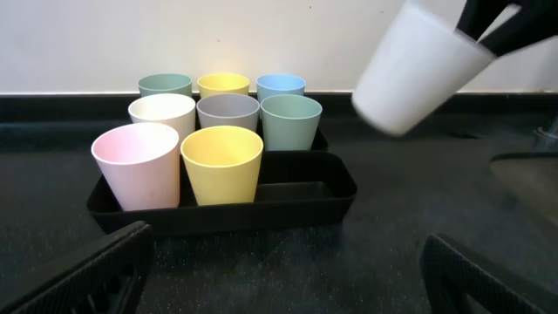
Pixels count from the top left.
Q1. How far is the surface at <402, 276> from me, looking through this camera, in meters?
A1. Roughly 0.254 meters.

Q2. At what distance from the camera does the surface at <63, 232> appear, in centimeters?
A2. Its depth is about 27.6 centimeters.

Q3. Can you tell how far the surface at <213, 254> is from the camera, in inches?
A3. Somewhere near 10.4 inches.

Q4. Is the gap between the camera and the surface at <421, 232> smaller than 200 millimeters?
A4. No.

